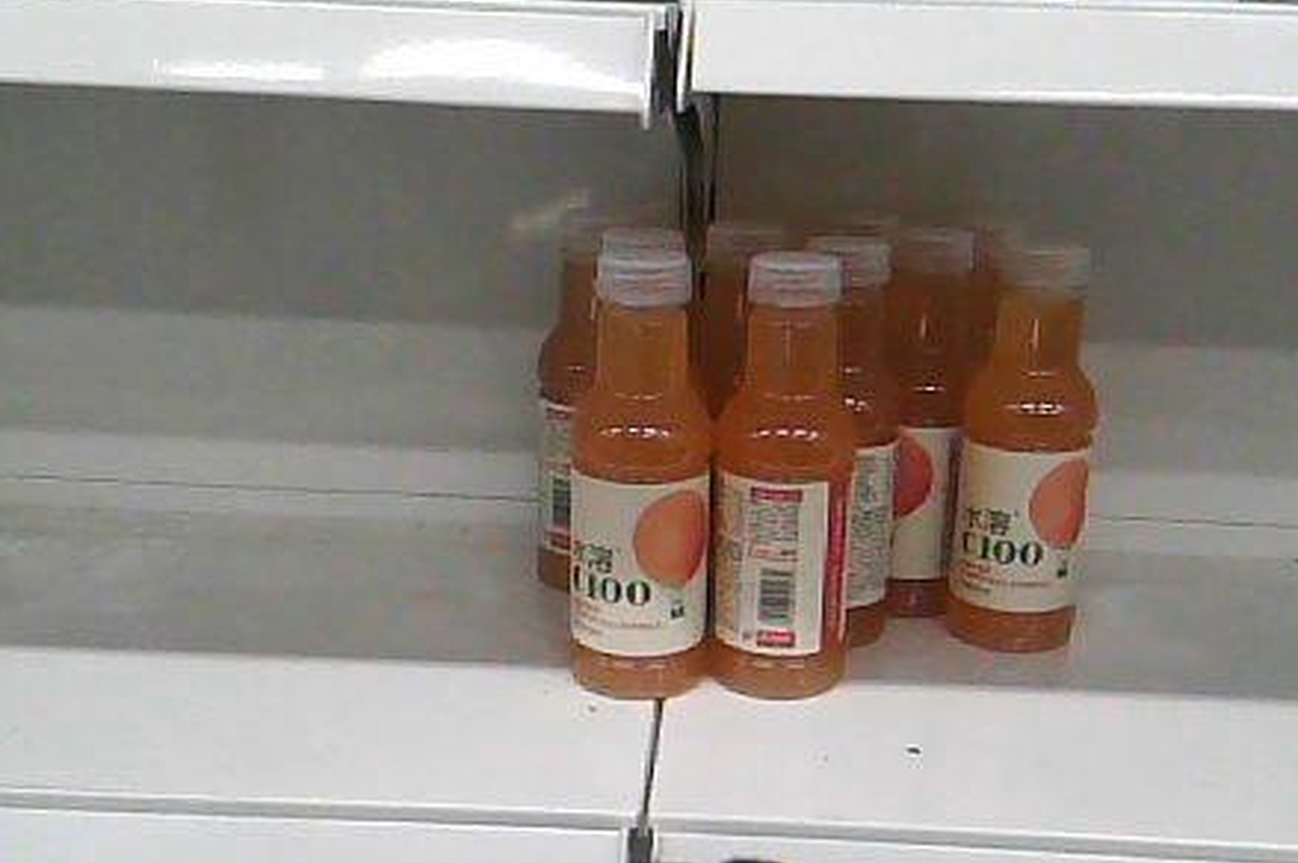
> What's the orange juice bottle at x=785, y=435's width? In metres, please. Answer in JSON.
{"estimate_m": 0.059}
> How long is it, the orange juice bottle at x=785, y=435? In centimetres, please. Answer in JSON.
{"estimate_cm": 19.5}
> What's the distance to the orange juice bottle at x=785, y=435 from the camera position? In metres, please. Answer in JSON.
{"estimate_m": 0.626}
